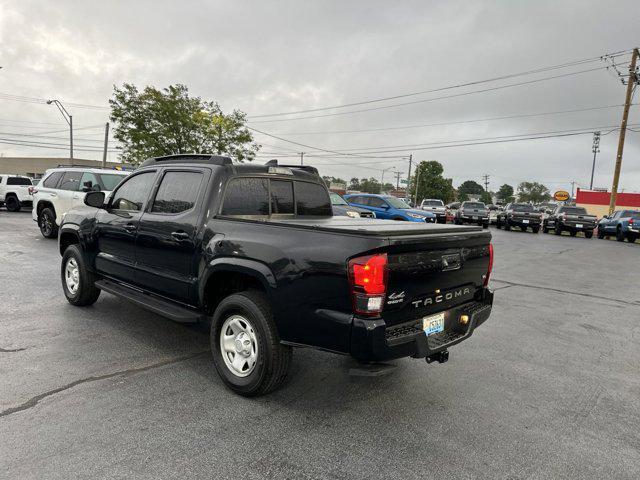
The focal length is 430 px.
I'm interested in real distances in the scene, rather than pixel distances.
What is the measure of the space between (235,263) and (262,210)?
1021 millimetres

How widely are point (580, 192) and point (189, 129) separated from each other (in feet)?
186

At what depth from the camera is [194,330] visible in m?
3.87

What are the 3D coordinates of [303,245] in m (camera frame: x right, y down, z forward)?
(-0.11, 0.04, 2.97)

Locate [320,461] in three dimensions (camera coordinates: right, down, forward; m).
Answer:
(0.00, 1.35, 2.61)

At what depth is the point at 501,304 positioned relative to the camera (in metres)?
6.91

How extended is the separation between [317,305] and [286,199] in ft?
6.17

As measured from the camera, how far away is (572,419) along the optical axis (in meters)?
3.30

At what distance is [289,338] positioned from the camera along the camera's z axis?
307 cm

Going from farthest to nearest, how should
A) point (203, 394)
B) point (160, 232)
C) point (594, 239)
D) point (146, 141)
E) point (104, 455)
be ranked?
point (146, 141) → point (594, 239) → point (160, 232) → point (203, 394) → point (104, 455)

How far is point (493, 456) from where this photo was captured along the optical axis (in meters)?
2.74

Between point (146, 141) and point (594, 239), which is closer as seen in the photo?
point (594, 239)

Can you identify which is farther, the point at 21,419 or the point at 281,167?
the point at 281,167

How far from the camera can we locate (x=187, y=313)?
12.7 feet

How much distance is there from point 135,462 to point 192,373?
1279 millimetres

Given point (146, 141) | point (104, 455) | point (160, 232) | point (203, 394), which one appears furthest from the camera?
point (146, 141)

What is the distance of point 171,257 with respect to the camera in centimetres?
401

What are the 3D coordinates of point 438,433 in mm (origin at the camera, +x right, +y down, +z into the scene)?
(828, 1352, 2992)

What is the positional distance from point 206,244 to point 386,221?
1719mm

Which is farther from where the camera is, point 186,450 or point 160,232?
point 160,232

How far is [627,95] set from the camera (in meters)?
29.3

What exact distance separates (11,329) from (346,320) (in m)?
4.07

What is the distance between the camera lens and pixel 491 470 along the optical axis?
2.60 m
